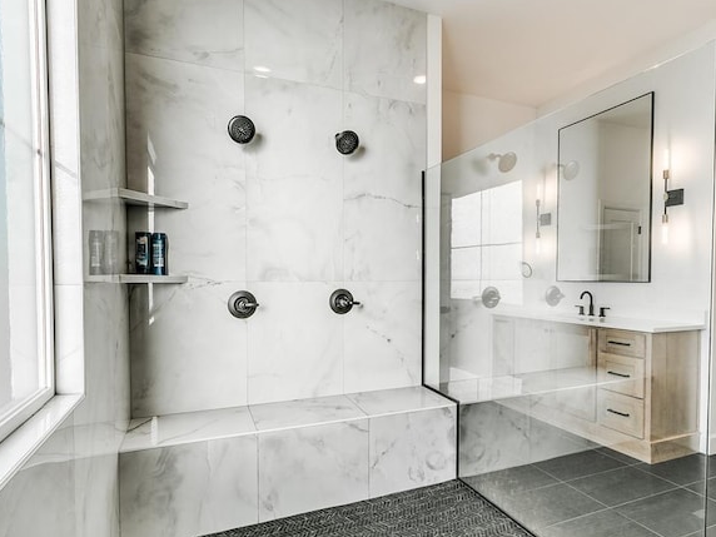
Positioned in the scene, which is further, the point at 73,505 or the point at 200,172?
the point at 200,172

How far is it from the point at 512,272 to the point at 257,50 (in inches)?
69.1

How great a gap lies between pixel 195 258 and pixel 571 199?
1.74 meters

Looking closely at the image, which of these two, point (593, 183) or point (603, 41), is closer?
point (593, 183)

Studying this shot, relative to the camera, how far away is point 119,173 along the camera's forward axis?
178 cm

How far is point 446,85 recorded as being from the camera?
11.9ft

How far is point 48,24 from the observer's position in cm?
115

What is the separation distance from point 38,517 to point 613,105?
81.6 inches

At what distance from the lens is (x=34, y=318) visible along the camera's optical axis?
3.55 ft

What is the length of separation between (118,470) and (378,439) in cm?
115

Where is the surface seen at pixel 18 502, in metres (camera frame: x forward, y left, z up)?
(0.74, 0.63, -0.43)

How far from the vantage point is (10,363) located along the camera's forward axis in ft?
3.08

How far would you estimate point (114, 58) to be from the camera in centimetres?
173

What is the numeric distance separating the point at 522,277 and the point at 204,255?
1.56 meters

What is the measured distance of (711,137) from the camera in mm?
1283

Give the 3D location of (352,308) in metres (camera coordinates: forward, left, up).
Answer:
(2.38, 0.03, -0.24)

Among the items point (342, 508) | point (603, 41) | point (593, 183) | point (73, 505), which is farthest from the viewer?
point (603, 41)

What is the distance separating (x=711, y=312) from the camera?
129 cm

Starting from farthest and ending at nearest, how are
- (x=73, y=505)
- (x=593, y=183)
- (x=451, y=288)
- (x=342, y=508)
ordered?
(x=451, y=288)
(x=342, y=508)
(x=593, y=183)
(x=73, y=505)

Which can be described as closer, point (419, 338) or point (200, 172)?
point (200, 172)

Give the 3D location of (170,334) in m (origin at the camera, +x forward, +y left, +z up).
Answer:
(2.01, 0.93, -0.33)

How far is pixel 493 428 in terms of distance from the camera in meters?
2.12

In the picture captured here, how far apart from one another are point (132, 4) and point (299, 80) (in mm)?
849
